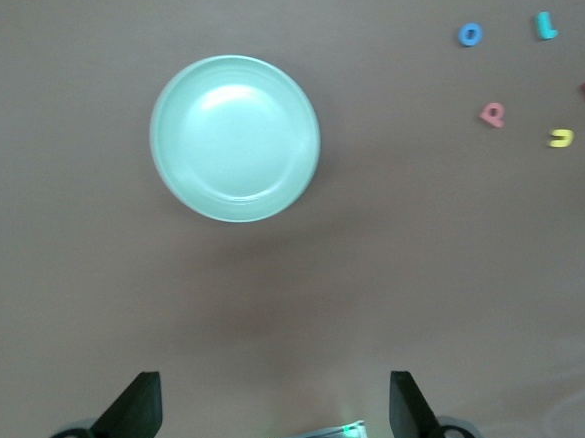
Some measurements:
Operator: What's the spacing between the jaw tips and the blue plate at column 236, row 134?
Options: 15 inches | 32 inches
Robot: 15 inches
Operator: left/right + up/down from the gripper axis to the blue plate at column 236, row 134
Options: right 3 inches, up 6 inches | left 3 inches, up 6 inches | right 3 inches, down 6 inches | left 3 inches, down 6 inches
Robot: left 3 inches, up 6 inches
